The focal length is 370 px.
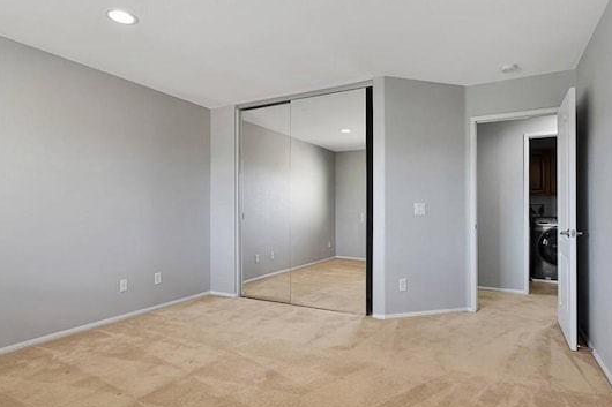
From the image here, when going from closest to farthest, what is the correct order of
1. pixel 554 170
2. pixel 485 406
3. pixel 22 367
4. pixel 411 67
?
pixel 485 406
pixel 22 367
pixel 411 67
pixel 554 170

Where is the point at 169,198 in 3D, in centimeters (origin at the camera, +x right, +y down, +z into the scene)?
(-150, -5, 412)

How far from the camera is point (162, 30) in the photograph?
8.74ft

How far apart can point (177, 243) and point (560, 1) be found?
12.9ft

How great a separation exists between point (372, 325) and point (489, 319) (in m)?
1.12

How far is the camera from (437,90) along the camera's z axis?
377cm

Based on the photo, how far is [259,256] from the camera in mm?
4726

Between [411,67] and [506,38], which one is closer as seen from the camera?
[506,38]

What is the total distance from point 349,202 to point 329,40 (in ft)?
6.68

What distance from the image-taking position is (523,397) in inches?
80.7

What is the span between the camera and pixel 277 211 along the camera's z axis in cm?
477

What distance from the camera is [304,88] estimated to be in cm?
393

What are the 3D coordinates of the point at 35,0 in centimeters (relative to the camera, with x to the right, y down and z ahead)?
(-163, -123, 229)

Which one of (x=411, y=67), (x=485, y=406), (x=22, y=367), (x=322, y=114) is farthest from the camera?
(x=322, y=114)

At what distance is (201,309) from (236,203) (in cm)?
130

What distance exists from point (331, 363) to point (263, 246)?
2403 mm

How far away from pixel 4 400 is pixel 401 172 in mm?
3331

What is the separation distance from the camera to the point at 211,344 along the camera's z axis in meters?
2.90

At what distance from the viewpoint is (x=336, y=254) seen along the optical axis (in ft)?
15.5

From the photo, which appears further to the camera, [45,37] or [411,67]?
[411,67]

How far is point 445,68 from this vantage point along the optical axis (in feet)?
11.1

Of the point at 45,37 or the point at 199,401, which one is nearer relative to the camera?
the point at 199,401

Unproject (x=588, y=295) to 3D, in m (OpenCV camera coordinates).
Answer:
(2.14, 0.70, 2.81)
